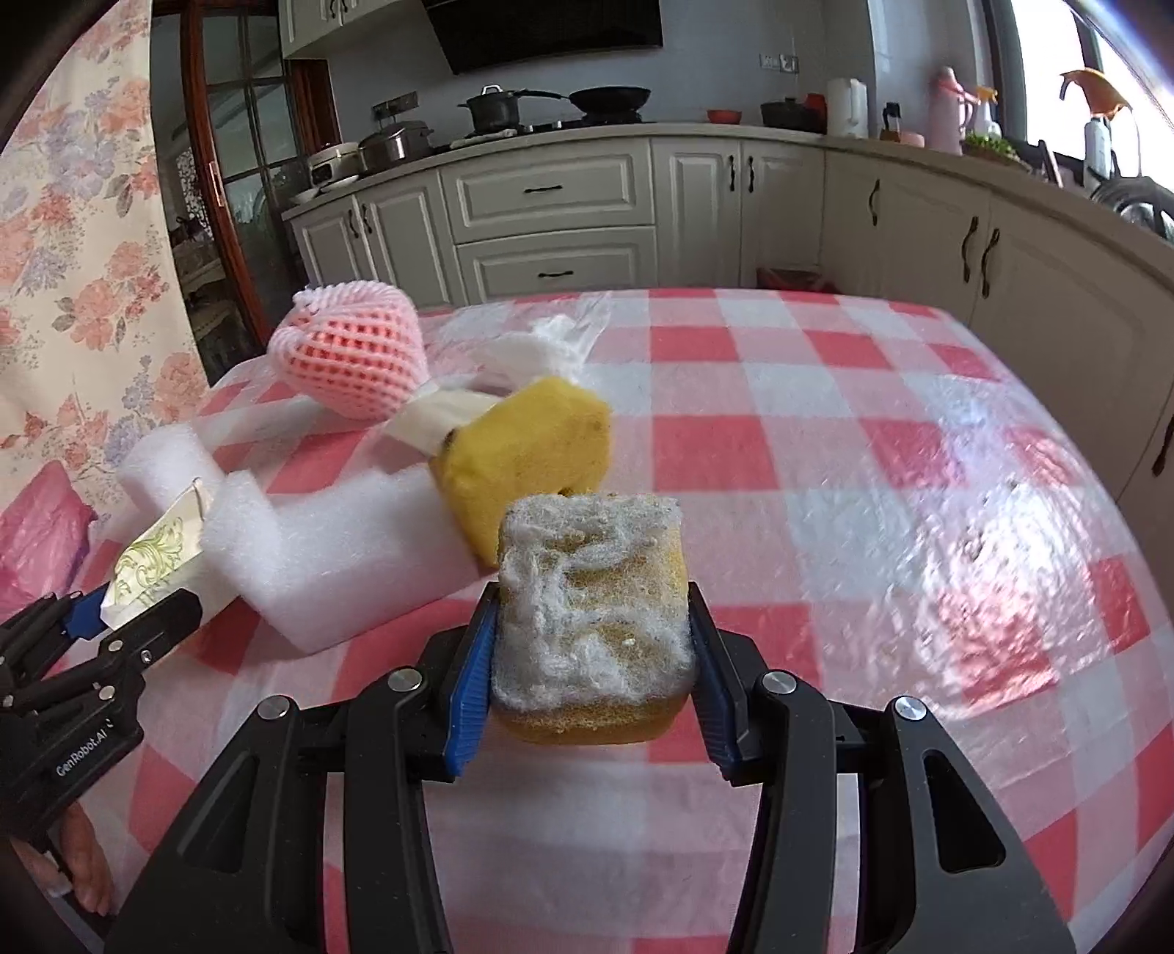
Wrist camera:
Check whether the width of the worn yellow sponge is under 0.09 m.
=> yes
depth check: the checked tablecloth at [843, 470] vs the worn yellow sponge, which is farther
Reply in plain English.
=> The checked tablecloth is further away.
